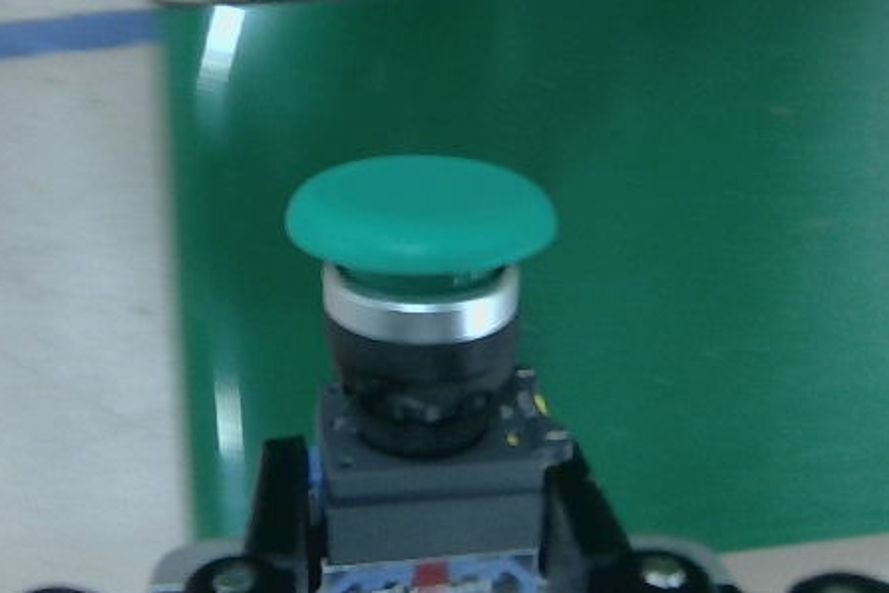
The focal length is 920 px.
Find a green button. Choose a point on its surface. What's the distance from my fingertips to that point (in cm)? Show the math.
Where the fingertips would meet: pixel (417, 493), depth ~ 16.0 cm
Green button: pixel (390, 217), depth ~ 14.2 cm
Forward = object depth - fingertip depth = 14.2 - 16.0 = -1.8 cm
Right of the fingertips ~ -0.5 cm
Down from the fingertips ~ -4.9 cm
Straight-line distance = sqrt(forward**2 + right**2 + down**2) = sqrt((-1.8)**2 + (-0.5)**2 + (-4.9)**2) = 5.2 cm
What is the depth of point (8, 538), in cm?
29.5
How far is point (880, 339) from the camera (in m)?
0.22
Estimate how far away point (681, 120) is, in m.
0.20
